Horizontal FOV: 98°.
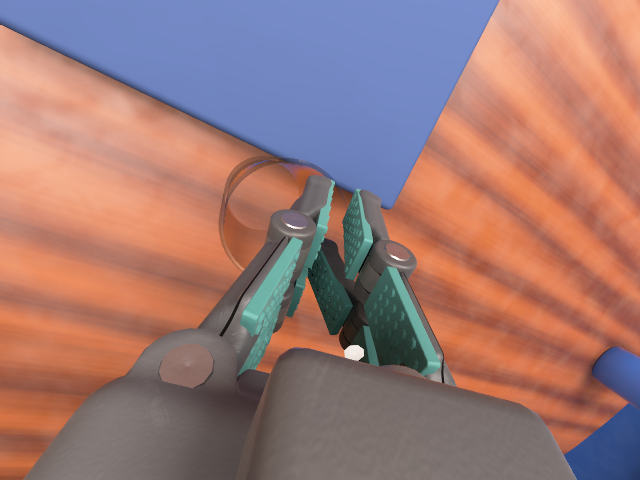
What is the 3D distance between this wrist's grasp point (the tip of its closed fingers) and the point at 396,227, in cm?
15.3

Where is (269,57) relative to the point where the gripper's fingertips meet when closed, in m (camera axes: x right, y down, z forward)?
(-0.035, -0.114, 0.037)

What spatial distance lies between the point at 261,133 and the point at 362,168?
79 millimetres

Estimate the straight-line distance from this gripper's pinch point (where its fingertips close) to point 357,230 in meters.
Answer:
0.029

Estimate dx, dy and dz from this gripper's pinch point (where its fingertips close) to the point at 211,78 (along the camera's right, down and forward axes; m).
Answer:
(-0.068, -0.098, 0.031)

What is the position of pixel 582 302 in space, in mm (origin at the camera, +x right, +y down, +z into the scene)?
(389, 93, 416)

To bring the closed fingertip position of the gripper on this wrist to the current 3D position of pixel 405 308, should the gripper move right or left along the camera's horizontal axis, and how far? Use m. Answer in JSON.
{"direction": "right", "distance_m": 0.019}

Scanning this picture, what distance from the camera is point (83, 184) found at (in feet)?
0.608

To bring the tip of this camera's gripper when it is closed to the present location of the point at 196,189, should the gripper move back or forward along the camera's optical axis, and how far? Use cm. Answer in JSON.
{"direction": "forward", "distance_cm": 7.1}

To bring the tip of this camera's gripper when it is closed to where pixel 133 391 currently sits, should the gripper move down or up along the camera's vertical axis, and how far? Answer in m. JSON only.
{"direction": "down", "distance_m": 0.020}

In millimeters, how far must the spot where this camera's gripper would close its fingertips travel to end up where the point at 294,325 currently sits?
163

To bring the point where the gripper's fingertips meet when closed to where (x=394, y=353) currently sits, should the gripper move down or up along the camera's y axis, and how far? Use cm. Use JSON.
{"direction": "down", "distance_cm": 2.9}

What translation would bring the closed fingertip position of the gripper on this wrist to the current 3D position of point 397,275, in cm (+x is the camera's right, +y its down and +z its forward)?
(2.0, 0.9, -4.9)

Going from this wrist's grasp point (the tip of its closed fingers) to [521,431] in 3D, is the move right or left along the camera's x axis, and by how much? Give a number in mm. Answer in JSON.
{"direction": "right", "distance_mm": 17}

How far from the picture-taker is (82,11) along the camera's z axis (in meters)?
0.142

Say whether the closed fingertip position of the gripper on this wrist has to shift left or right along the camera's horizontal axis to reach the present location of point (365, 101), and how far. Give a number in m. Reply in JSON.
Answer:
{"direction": "right", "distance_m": 0.028}

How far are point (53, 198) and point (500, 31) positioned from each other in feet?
1.191

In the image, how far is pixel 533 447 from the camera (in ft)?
0.090

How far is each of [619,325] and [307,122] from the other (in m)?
0.629

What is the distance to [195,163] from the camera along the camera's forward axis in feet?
0.660
